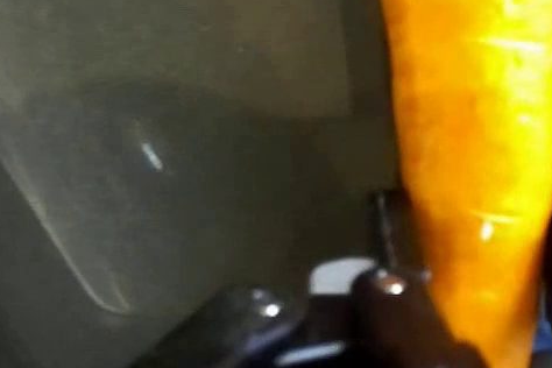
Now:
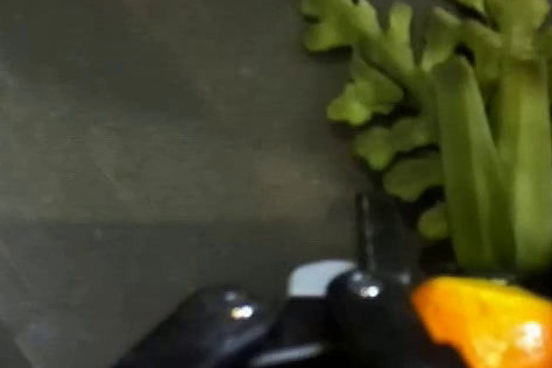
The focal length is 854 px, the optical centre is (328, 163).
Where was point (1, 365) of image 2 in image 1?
out of view
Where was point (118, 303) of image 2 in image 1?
out of view
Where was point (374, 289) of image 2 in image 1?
on the gripper
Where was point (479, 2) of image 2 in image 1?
out of view
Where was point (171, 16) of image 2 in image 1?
out of view
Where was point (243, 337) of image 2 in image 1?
on the gripper
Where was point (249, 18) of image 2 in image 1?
out of view
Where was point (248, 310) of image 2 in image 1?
on the gripper
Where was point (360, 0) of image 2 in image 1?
out of view
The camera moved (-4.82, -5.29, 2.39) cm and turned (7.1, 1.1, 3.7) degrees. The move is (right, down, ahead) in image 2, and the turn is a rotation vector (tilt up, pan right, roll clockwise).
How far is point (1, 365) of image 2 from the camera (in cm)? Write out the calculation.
In image 1: out of view, so can't triangulate
Depth ≈ 19.6 cm
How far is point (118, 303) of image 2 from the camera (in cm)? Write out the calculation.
In image 1: out of view, so can't triangulate
Depth ≈ 19.2 cm
